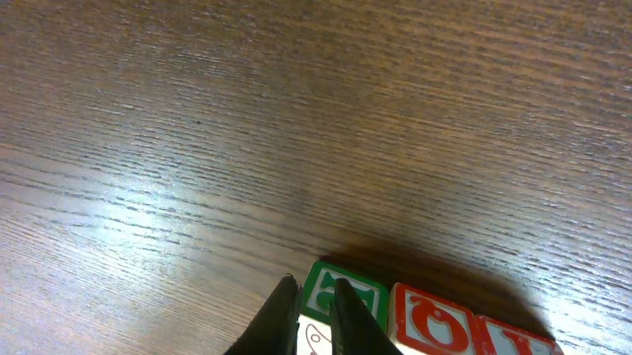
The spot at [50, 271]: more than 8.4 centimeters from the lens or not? yes
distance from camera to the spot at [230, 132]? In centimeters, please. about 11.9 centimeters
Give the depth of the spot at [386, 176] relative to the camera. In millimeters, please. about 110 millimeters
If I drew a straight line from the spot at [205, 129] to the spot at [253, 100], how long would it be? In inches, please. about 0.9 inches
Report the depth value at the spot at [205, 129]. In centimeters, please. about 12.1 centimeters
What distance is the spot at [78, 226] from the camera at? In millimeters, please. about 153 millimeters
